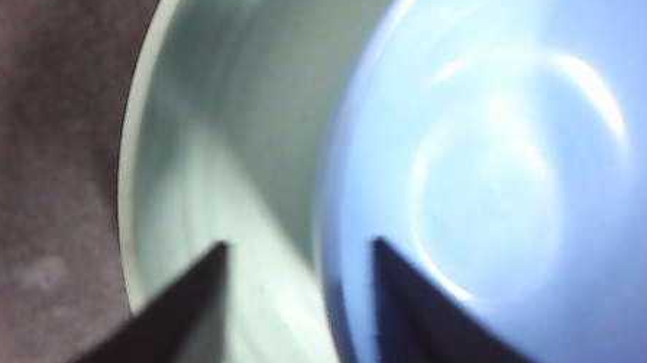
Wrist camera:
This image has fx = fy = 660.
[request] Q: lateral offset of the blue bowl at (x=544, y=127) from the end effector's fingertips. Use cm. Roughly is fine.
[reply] Right: 6cm.
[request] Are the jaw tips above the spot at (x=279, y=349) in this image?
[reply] Yes.
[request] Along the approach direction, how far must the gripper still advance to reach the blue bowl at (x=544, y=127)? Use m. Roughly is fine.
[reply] ~0.06m.
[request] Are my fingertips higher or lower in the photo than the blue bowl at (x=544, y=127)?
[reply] Lower.
